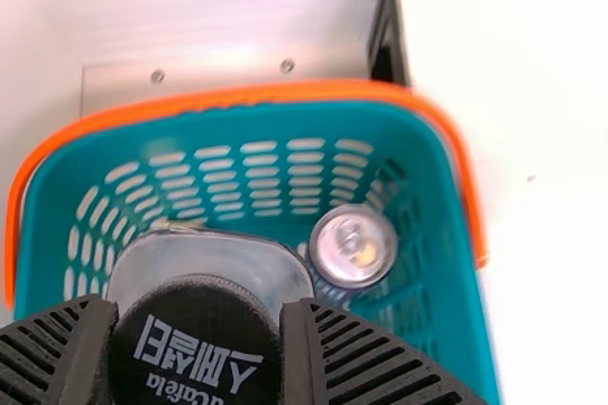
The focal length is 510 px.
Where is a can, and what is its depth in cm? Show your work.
Pixel: (352, 247)
Edges: (322, 217), (373, 285)
Size in pixels = sqrt((373 - 322)**2 + (285 - 217)**2) = 85 px
Real size ~ 5.4 cm
Distance from the camera = focal length * real size / size in pixels = 510 * 5.4 / 85 = 32.4 cm
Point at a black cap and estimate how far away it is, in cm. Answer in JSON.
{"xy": [196, 348], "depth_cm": 11.1}
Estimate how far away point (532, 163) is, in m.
0.342
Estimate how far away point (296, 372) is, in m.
0.095
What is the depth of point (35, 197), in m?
0.307
